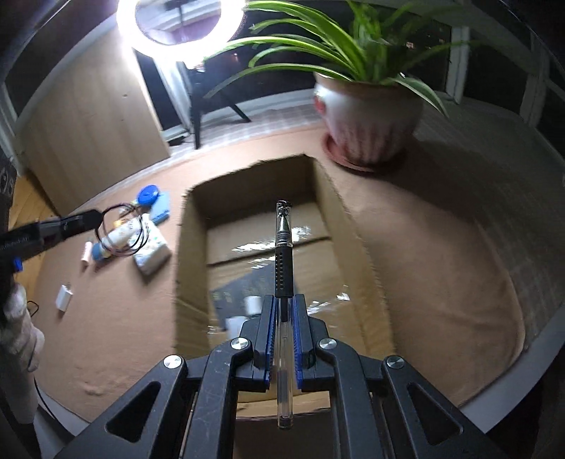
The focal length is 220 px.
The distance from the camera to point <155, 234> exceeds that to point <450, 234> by 48 mm.
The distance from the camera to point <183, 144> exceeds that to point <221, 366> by 420 mm.
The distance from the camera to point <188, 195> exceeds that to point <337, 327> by 56 mm.
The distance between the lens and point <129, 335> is 231 mm.
